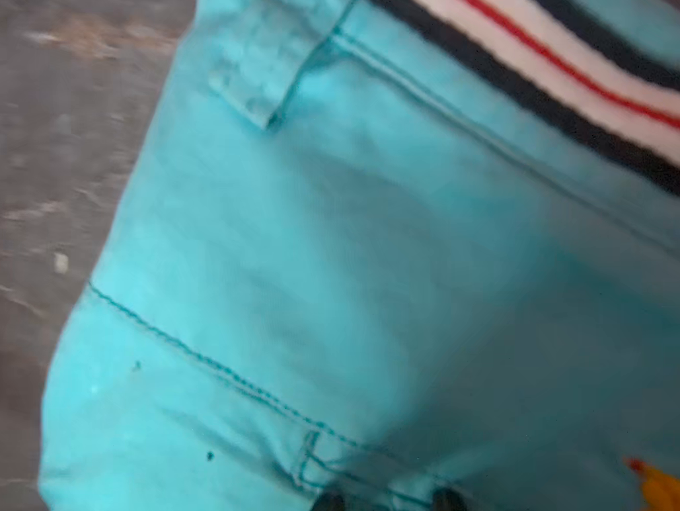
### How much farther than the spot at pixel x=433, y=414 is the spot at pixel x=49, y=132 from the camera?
I'd say 0.069m.

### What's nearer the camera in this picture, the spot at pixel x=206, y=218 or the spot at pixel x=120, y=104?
The spot at pixel x=206, y=218, by the look of it.

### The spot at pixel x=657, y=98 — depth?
0.076m.

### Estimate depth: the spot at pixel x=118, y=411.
Roughly 0.111m.

